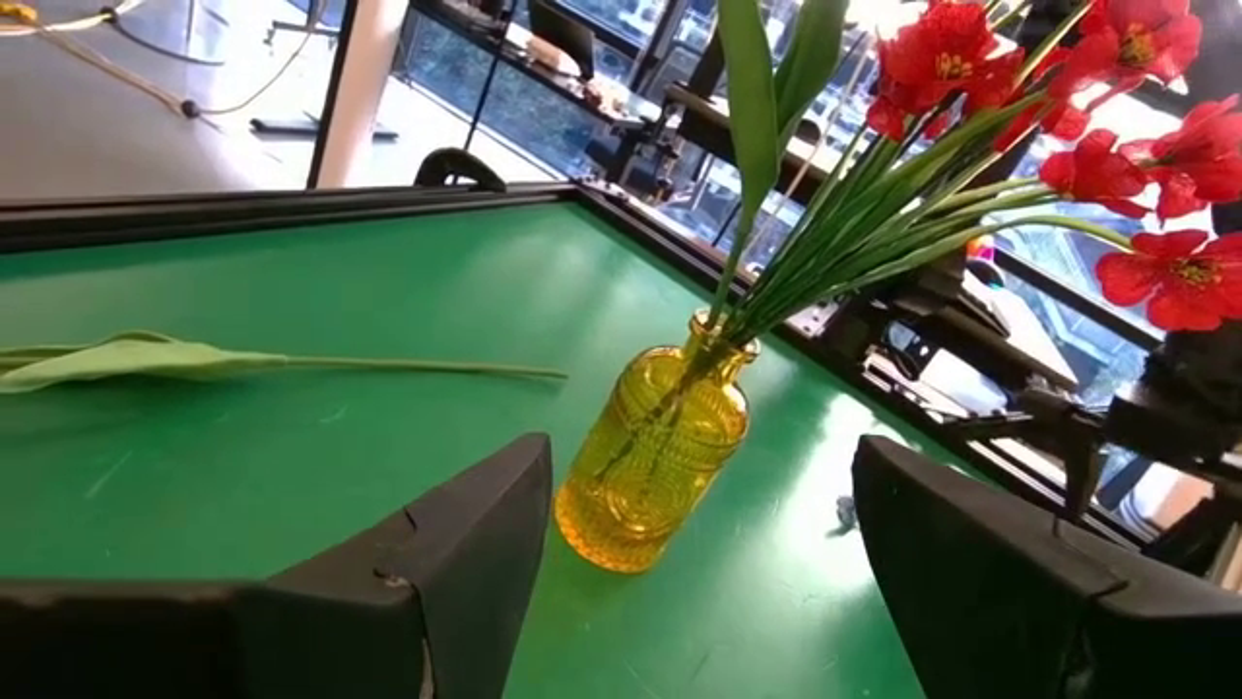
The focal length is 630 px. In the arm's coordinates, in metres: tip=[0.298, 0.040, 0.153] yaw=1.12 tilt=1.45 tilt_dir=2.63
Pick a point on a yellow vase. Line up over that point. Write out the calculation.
Yellow vase: at (651, 466)
Going straight down, the gripper lands: below the image
Gap right in the image ≈ 0.051 m
Gap up in the image ≈ 0.145 m
Image right, in the arm's axes = (cos(yaw), sin(yaw)) = (cos(1.12), sin(1.12)) = (0.436, 0.900)
Image up, in the arm's axes = (-sin(yaw), cos(yaw)) = (-0.900, 0.436)
Move = gap right × image right + gap up × image up = 0.051 × (0.436, 0.900) + 0.145 × (-0.900, 0.436) = (-0.108, 0.109) m
New position = tip + move = (0.298, 0.040) + (-0.108, 0.109) = (0.190, 0.149) m
Length of the move = √((-0.108)² + 0.109²) = 0.153 m
Lined up already (within 0.02 m)? 0.153 ≥ 0.02, so no
